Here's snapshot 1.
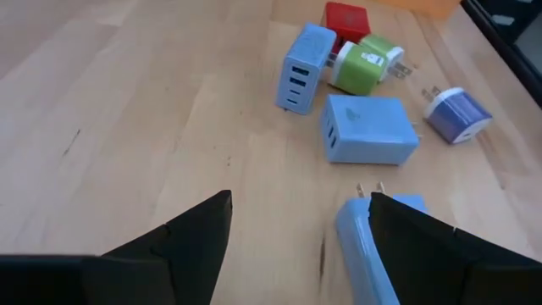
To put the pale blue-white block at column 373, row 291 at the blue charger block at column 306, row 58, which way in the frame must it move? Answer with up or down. Up.
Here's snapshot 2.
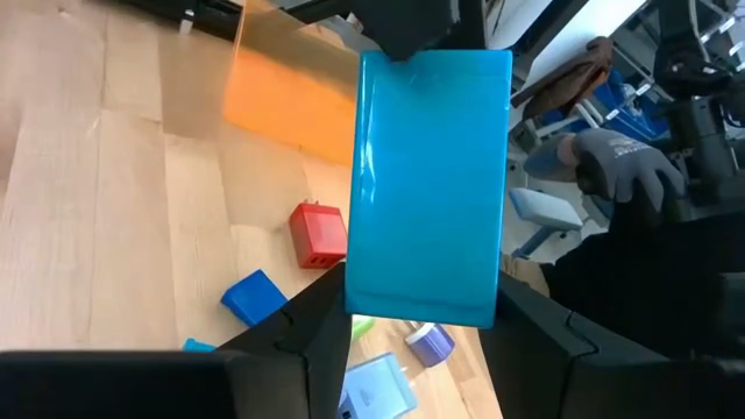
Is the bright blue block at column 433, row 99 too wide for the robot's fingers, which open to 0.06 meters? No.
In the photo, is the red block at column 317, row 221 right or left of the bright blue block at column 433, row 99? Left.
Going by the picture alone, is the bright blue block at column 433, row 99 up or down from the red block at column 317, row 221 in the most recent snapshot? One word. Up.
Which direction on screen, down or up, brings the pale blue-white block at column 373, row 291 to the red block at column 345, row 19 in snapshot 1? Up.
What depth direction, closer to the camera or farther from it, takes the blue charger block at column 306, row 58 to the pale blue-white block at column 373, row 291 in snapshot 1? Closer.
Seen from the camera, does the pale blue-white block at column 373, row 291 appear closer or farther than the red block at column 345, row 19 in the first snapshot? Closer.
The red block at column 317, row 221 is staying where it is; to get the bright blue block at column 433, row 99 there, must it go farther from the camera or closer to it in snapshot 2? Farther.
